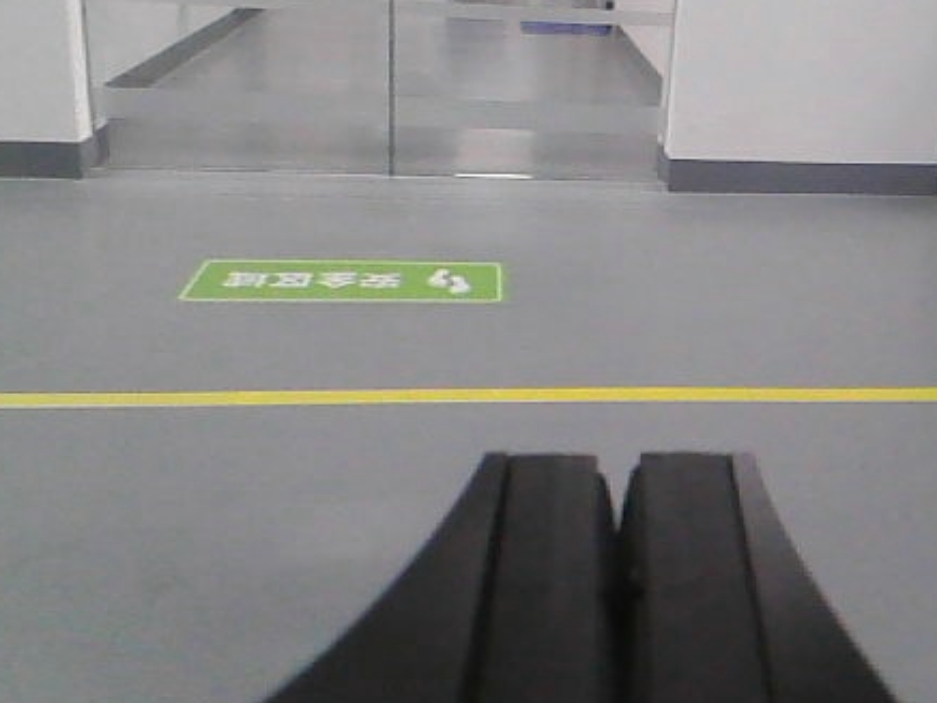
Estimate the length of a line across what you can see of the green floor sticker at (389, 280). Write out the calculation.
Real span ≈ 76.7 cm
Opposite edges: (190, 280), (503, 280)
Span in pixels = 503 - 190 = 313 px
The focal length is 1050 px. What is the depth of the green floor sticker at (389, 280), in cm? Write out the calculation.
Depth = focal length * real span / span in pixels = 1050 * 76.7 / 313 = 257.3 cm
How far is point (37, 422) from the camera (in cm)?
193.8
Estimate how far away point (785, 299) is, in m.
2.689
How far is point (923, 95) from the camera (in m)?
3.569
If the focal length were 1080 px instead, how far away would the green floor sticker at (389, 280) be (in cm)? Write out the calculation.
Depth = focal length * real span / span in pixels = 1080 * 76.7 / 313 = 264.7 cm
